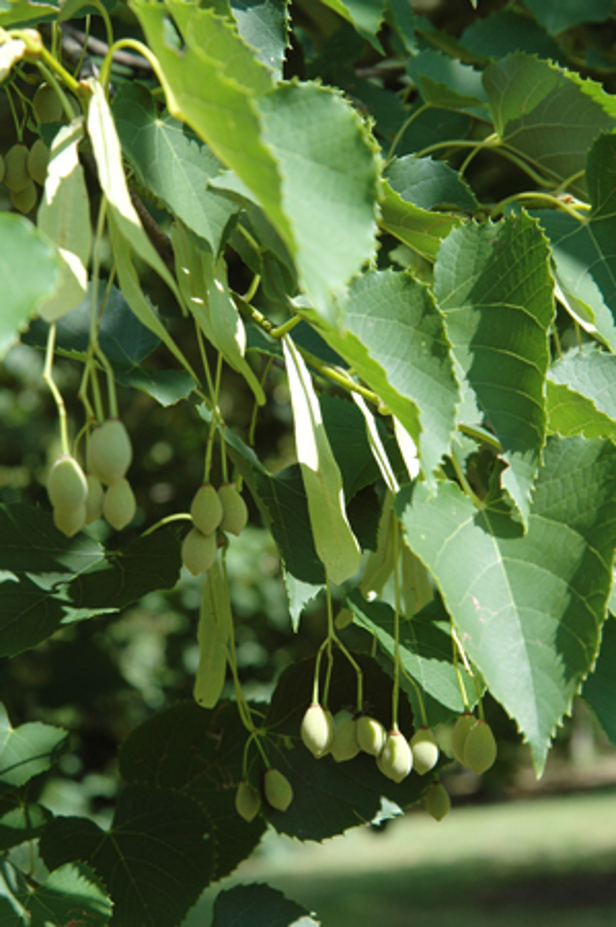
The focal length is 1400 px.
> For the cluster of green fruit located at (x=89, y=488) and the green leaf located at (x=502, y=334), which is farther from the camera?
That's the green leaf.
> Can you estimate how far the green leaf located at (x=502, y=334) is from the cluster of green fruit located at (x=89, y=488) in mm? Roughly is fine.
Best guess: 95 millimeters.
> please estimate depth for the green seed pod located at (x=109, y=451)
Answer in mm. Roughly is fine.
230 millimeters or so.
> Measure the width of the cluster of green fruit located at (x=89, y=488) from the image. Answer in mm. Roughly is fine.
15 millimeters wide.
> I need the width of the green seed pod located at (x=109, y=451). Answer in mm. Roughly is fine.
roughly 7 millimeters
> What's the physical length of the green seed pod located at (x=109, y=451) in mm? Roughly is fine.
Roughly 10 millimeters.
